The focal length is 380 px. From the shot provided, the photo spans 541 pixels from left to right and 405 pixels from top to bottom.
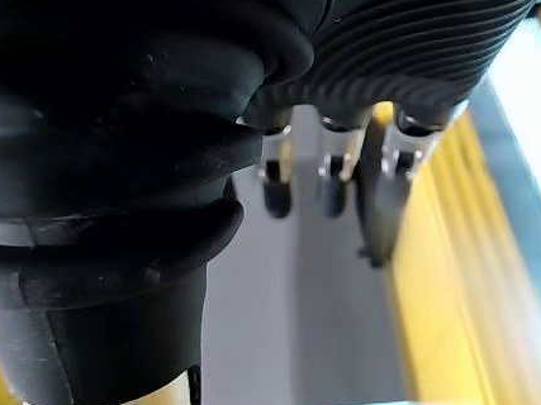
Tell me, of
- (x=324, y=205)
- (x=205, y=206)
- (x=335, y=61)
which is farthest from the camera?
(x=324, y=205)

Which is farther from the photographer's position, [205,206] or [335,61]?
[335,61]

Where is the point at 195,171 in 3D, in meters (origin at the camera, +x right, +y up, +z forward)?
(-0.012, 0.005, 0.064)

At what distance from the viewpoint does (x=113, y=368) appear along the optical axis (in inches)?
2.98

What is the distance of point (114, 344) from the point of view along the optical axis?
73mm

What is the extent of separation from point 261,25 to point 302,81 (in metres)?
0.047

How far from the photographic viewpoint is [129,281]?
62mm

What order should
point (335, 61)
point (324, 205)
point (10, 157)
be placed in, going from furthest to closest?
point (324, 205) → point (335, 61) → point (10, 157)

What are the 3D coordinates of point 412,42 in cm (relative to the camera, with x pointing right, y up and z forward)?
(3.3, 3.7, 9.5)

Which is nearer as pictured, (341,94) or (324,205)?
(341,94)

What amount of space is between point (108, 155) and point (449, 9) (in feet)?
0.253

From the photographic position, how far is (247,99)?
0.237ft

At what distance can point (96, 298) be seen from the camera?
0.202 ft

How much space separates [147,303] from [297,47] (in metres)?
0.053

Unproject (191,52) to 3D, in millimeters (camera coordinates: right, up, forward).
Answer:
(-11, 20, 56)

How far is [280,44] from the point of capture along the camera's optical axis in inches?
2.66

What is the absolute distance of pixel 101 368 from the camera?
7.5 cm

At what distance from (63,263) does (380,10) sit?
0.254 ft

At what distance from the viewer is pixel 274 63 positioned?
0.236 feet

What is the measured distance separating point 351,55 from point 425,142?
7.2 centimetres

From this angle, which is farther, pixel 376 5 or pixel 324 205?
pixel 324 205

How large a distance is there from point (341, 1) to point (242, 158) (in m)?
0.036

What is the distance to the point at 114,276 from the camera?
6.1cm
